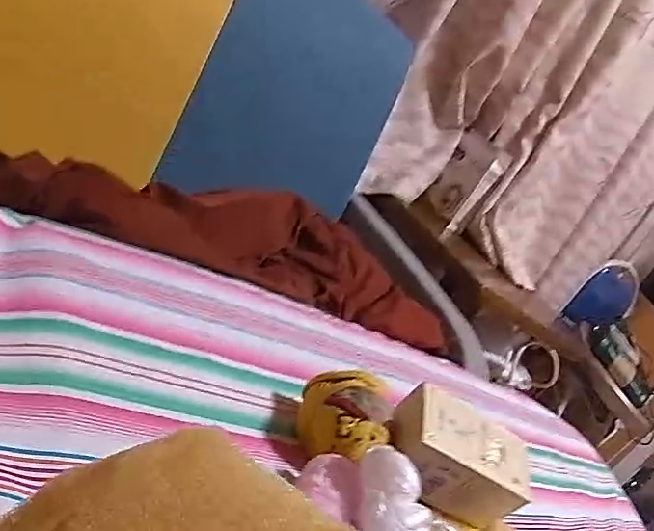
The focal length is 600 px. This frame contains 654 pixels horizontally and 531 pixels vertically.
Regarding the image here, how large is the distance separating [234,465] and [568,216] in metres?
1.695

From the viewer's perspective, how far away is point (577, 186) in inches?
62.27

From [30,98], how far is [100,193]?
0.490m

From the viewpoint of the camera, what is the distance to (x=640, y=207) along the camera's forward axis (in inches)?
70.22

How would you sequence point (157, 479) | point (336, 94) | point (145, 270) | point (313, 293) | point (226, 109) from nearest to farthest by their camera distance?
point (157, 479) < point (145, 270) < point (313, 293) < point (226, 109) < point (336, 94)

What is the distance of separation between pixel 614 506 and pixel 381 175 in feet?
2.907

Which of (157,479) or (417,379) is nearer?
(157,479)

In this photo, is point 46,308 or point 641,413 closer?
point 46,308

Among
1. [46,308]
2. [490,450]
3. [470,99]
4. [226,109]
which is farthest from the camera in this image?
[470,99]

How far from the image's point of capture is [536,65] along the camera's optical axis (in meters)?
1.289

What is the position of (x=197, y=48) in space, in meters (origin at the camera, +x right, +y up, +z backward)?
(-0.189, 0.365, -0.917)

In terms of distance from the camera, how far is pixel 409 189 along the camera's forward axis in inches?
55.34

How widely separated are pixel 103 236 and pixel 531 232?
136.9cm

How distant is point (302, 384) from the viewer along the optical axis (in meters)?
0.431

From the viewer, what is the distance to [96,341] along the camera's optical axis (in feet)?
1.070

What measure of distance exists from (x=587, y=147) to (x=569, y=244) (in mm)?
322

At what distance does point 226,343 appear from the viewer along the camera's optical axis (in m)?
0.415

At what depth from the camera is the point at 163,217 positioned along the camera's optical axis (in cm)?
49.9

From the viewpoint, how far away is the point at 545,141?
1391 millimetres

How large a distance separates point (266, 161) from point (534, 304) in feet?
2.549

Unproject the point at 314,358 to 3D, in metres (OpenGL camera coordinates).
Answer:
(-0.010, -0.076, -0.480)

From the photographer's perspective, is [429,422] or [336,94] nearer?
[429,422]

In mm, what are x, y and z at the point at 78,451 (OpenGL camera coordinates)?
(-115, -84, -247)
